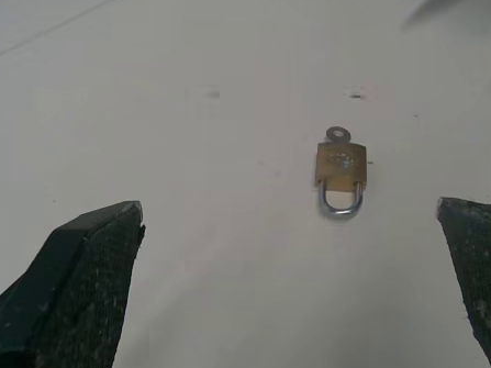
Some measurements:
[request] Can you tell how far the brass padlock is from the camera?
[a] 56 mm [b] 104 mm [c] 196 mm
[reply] c
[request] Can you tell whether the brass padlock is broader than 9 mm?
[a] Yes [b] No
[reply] a
